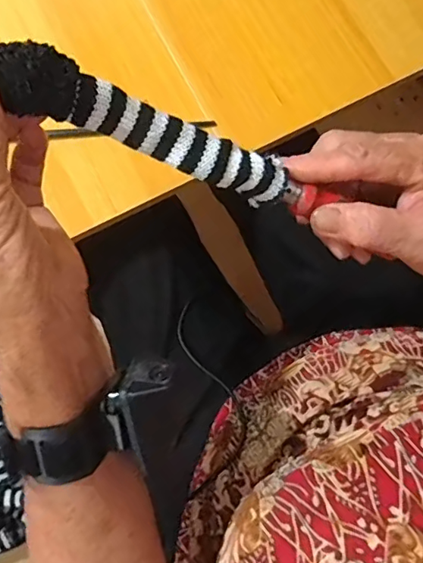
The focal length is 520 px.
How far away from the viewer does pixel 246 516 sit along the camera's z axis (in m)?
0.322

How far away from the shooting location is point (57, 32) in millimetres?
468

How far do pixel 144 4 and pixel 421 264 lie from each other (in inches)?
13.95

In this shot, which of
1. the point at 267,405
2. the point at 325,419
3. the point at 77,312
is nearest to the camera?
the point at 77,312

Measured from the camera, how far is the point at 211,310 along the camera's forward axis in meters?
0.504

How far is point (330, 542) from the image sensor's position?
0.270 metres

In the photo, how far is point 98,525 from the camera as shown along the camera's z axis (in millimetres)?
293

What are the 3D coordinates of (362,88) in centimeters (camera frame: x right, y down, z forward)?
(13.0, -16.8, 44.9)

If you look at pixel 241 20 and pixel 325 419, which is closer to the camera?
pixel 325 419

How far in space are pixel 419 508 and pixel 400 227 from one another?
0.142 m

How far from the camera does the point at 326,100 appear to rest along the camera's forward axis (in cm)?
44.8

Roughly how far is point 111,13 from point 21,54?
0.303m

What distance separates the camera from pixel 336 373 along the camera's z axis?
15.61 inches

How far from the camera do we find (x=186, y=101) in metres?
0.451

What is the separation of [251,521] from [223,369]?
0.187m

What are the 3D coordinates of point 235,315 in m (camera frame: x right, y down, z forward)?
(0.023, 0.033, 0.521)

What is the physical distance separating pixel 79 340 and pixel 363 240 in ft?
0.514

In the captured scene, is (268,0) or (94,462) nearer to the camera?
(94,462)

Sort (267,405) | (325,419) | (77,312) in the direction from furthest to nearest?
(267,405)
(325,419)
(77,312)

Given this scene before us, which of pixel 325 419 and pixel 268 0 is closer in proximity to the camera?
pixel 325 419

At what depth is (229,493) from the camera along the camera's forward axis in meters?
0.398

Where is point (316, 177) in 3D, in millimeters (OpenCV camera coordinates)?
(55, -56, 277)

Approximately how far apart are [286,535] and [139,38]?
41.0 cm
